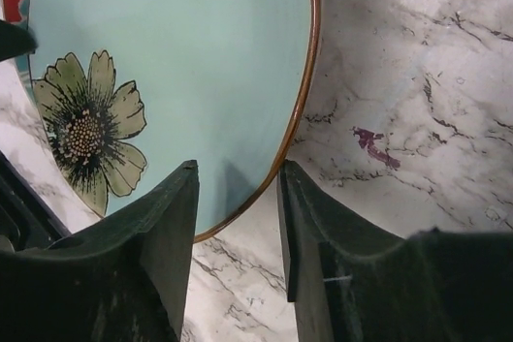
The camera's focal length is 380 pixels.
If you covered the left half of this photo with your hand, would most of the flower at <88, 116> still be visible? no
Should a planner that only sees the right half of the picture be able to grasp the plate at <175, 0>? no
